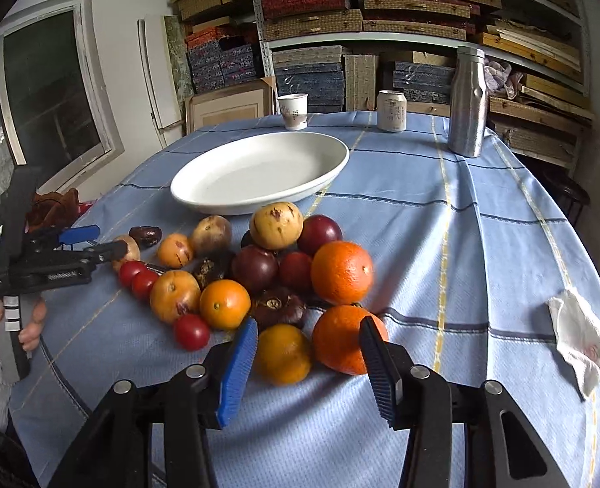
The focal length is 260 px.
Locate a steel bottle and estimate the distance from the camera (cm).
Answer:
(468,101), 32.6 cm

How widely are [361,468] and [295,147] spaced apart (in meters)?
0.436

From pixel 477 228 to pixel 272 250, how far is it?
20.4 centimetres

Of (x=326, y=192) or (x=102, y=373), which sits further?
(x=326, y=192)

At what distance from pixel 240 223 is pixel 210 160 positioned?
0.635 ft

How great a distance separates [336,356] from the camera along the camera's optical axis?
125 mm

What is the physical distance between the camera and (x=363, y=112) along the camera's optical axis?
0.602 metres

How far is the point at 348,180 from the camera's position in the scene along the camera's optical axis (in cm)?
33.8

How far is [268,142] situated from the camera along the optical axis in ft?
1.452

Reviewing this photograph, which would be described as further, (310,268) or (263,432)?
(310,268)

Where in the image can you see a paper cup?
[293,111]

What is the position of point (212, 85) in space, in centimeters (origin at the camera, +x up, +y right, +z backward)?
(107.2, -59.5, -144.2)

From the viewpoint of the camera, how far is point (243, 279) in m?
0.192

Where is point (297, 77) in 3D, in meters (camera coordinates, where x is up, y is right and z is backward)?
(0.941, -0.023, -1.248)

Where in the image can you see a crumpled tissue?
(581, 340)

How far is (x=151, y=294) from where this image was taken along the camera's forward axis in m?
0.182

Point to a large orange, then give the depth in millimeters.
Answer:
(342, 340), 124 millimeters

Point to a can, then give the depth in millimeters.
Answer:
(391, 111), 464 millimeters

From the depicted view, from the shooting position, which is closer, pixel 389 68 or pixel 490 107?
pixel 490 107

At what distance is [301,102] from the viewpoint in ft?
1.742

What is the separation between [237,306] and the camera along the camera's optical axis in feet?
0.561

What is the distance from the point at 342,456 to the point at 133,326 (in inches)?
7.81

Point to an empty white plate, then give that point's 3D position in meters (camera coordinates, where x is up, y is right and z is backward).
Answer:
(262,172), at (0.108, -0.058, -0.380)
